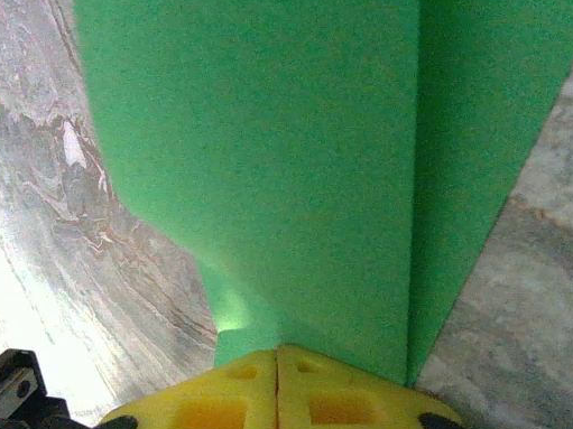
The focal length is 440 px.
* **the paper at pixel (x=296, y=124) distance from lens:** 2.9 inches
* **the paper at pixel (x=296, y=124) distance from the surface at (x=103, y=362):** 6.8 inches
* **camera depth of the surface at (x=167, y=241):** 4.9 inches
